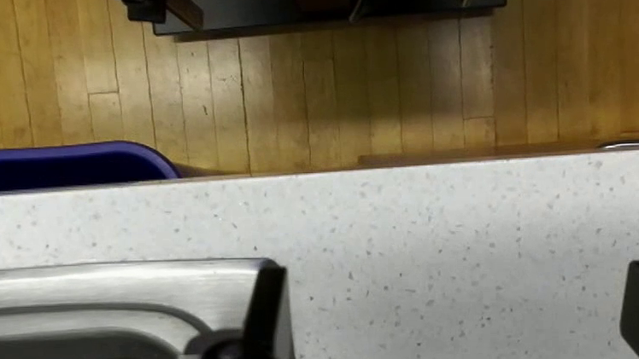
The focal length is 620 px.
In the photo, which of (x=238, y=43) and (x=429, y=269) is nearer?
(x=429, y=269)

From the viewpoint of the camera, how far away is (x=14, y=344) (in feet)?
1.268

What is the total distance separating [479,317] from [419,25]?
912mm

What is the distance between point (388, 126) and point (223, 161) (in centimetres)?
32.2

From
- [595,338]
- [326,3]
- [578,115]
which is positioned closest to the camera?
[595,338]

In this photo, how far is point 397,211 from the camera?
32.3 centimetres

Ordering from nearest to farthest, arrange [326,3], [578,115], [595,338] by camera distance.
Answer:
[595,338] < [326,3] < [578,115]

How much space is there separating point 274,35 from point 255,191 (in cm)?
89.7

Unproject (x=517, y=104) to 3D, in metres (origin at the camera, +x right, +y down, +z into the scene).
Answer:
(0.368, -0.139, 1.160)

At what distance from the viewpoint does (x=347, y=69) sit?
46.25 inches

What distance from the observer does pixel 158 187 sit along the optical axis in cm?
33.0

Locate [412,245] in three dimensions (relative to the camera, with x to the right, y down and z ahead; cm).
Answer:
(4.9, 3.5, 32.5)

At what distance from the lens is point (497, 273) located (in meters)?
0.323

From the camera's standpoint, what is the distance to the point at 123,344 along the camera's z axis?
1.162 ft

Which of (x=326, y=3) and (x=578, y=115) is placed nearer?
(x=326, y=3)

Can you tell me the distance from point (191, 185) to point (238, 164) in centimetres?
88.0

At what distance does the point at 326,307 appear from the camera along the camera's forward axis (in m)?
0.330

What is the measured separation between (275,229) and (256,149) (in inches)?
34.67

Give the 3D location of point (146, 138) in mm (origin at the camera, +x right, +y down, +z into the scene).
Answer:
(-331, -77, 1212)

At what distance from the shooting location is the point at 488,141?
46.06 inches

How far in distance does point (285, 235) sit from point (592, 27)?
1.008 meters

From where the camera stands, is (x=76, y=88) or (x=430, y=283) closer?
(x=430, y=283)

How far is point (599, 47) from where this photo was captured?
3.745 feet
